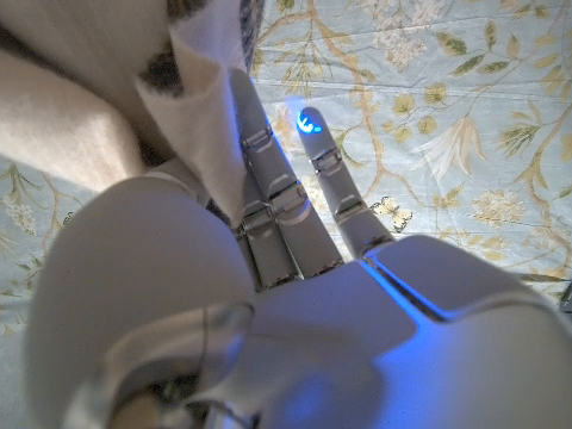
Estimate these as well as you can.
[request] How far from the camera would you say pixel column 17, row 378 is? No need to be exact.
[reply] About 87 cm.
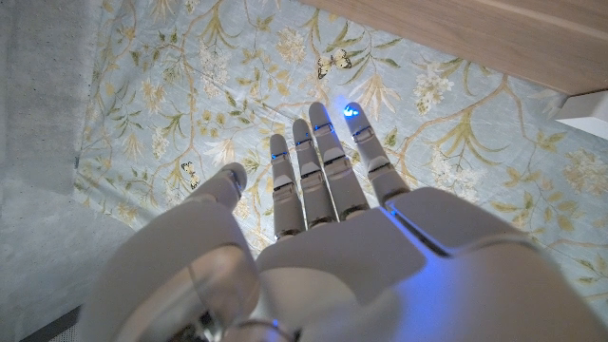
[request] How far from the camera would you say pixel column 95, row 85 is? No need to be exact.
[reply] About 77 cm.
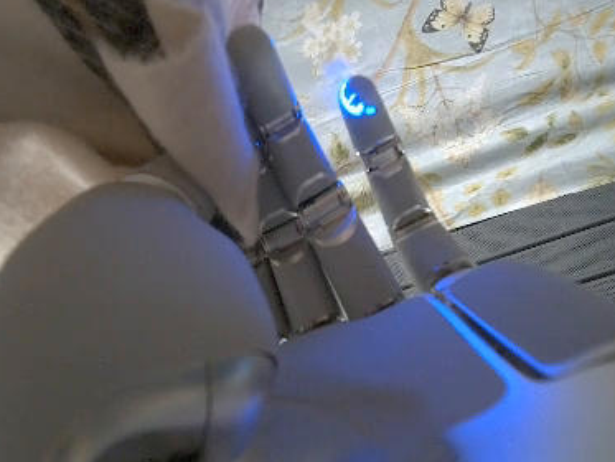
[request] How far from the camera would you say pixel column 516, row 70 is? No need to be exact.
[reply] About 50 cm.
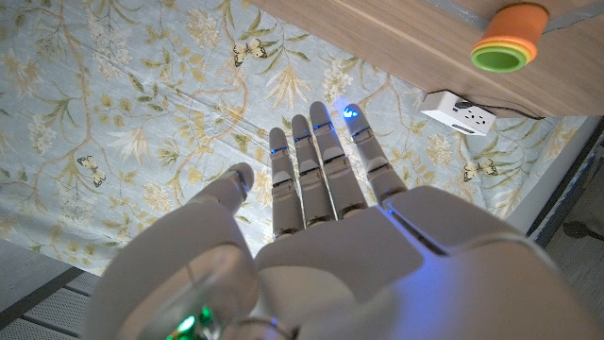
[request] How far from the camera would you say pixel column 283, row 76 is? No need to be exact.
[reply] About 54 cm.
